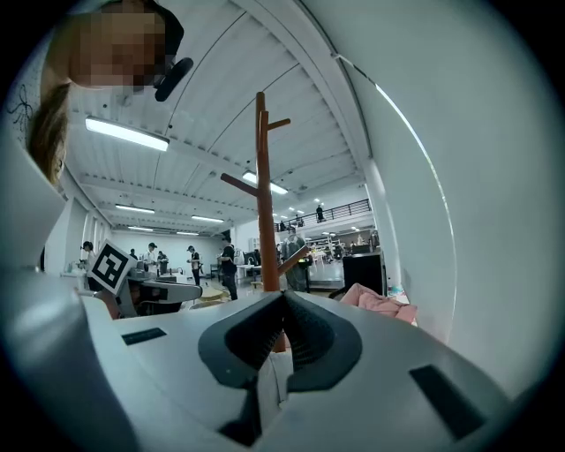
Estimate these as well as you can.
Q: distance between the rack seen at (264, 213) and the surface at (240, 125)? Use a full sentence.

A straight line from the rack seen at (264, 213) to the surface at (240, 125) would be 1.9 m long.

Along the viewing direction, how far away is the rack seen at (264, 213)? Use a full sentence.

From the viewpoint of this photo, the rack seen at (264, 213) is 0.3 m away.

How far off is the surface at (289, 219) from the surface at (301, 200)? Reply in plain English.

Straight-line distance, the surface at (301, 200) to the surface at (289, 219): 1.1 m.

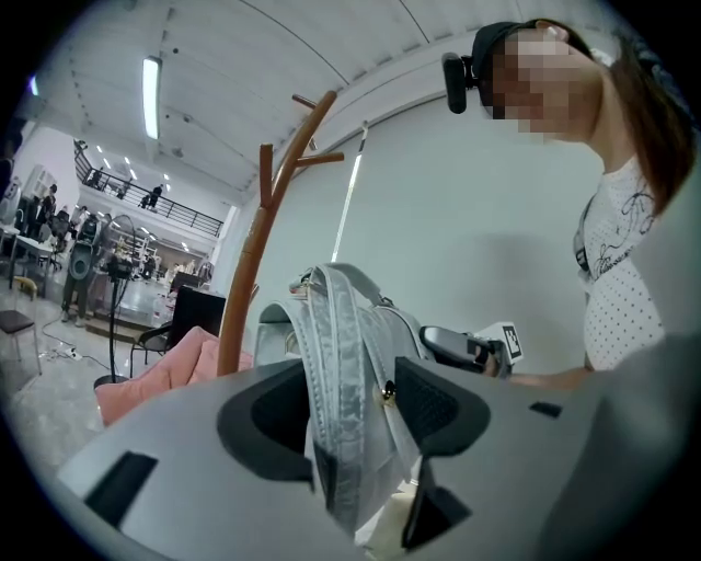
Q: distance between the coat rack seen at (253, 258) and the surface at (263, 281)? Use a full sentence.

A straight line from the coat rack seen at (253, 258) to the surface at (263, 281) would be 1.4 m long.

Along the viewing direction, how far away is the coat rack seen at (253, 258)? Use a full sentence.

From the viewpoint of this photo, the coat rack seen at (253, 258) is 0.2 m away.

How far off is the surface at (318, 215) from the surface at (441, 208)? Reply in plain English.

Straight-line distance, the surface at (441, 208) to the surface at (318, 215): 0.8 m.

